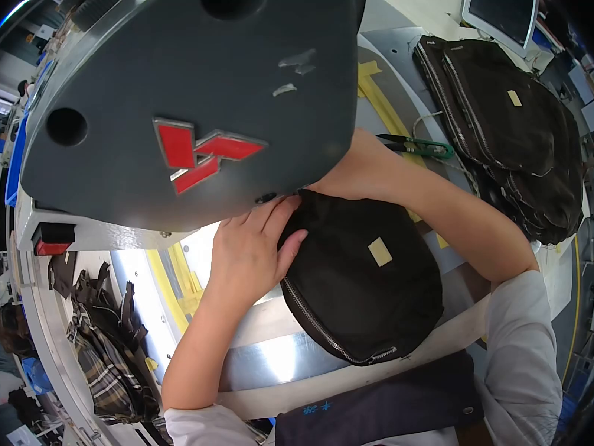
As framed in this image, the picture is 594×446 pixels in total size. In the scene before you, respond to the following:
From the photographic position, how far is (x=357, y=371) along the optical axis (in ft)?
0.83

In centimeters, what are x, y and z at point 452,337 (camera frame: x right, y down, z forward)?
(22.6, 16.0, 23.9)

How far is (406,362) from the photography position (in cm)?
24.7

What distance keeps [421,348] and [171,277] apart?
0.37 meters

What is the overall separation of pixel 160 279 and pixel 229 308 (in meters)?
0.15

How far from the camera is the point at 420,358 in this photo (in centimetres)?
24.5

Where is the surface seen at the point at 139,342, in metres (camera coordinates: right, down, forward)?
(-0.276, 0.210, 0.292)

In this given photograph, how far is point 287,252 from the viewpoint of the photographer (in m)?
0.24

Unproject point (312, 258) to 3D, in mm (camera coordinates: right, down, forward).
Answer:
(17, 41, 259)

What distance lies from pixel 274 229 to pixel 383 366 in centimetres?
23.5

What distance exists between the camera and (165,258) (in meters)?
0.29

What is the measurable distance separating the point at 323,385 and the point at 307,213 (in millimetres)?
237

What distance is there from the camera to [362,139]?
19.3 centimetres

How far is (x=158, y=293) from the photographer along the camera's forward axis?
291mm

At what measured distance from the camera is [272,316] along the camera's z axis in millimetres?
269

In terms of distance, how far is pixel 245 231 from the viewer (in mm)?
221

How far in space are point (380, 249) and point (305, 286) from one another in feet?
0.32
